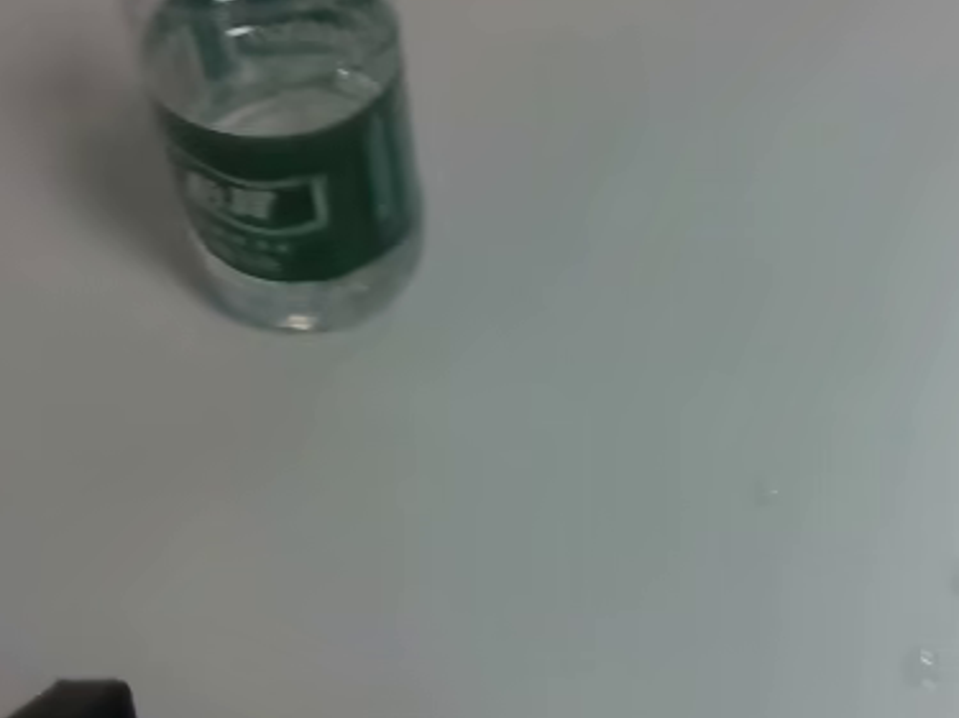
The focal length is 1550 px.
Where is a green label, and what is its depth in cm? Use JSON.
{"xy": [254, 37], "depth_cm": 34.3}
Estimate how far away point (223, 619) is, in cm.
36.4
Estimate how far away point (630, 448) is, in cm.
40.0
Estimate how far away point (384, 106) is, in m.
0.370
